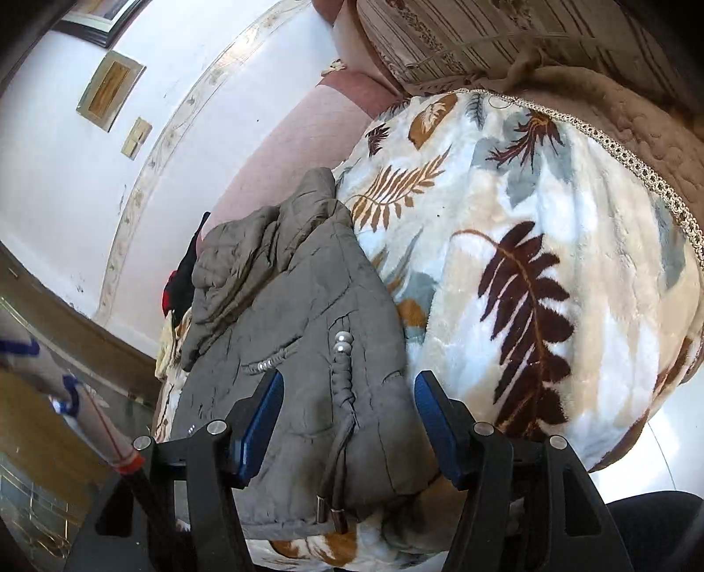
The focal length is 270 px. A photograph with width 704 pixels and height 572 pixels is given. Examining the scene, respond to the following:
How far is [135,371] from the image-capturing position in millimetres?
1141

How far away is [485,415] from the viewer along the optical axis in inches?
4.59

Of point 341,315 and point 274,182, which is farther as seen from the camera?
point 274,182

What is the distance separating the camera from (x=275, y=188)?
0.677 m

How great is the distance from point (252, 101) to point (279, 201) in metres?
0.476

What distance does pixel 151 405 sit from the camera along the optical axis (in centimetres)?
110.7

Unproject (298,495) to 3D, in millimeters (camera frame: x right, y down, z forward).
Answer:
(-30, 118, 135)

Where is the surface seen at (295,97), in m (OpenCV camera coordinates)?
(-0.187, -0.740, 0.752)

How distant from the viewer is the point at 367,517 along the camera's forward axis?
123 mm

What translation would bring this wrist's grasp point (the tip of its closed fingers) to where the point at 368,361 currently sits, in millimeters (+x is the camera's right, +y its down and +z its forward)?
(11, -4, 22)

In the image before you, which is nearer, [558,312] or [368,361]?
[558,312]

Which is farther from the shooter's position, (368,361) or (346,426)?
(368,361)

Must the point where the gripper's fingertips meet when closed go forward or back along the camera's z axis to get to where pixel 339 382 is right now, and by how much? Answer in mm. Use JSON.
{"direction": "forward", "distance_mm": 24}

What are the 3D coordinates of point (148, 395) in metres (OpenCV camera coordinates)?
(-1.096, 0.503, 1.132)

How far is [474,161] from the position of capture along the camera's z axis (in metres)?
0.196

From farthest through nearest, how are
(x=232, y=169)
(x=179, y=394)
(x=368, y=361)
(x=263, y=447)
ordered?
(x=232, y=169)
(x=179, y=394)
(x=368, y=361)
(x=263, y=447)

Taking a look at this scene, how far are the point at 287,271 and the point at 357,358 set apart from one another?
9.53 inches

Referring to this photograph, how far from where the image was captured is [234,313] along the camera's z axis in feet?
1.456

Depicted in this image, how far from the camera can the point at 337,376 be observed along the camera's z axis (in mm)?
157

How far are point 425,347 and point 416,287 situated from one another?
0.049m

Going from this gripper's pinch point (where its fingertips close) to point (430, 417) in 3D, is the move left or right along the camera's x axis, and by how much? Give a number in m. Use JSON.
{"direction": "right", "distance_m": 0.029}

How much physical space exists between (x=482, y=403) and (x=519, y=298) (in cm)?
6.1

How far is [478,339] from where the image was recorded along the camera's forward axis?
0.449ft

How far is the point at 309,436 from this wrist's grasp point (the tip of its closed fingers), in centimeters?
5.5

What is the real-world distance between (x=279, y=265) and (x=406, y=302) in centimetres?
26.0

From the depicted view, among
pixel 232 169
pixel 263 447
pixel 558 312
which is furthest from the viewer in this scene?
pixel 232 169

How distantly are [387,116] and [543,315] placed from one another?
0.633 m
